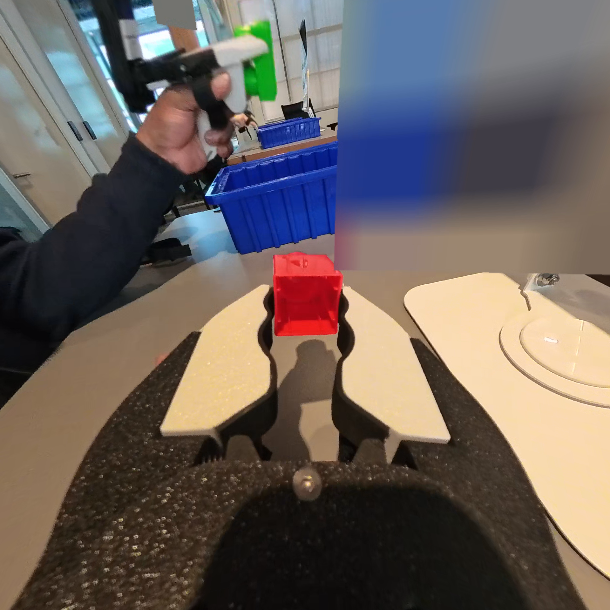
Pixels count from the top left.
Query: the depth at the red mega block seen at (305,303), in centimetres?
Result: Roughly 12.3 centimetres from the viewpoint.
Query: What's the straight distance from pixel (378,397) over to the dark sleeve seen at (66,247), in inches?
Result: It's about 16.3 inches.
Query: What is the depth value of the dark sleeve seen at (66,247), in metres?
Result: Maybe 0.319 metres.
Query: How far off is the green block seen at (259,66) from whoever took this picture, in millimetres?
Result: The camera is 288 millimetres from the green block seen at (259,66).
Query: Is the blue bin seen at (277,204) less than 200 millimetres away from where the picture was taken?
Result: No.
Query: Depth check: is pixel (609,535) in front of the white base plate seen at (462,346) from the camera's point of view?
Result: Yes.
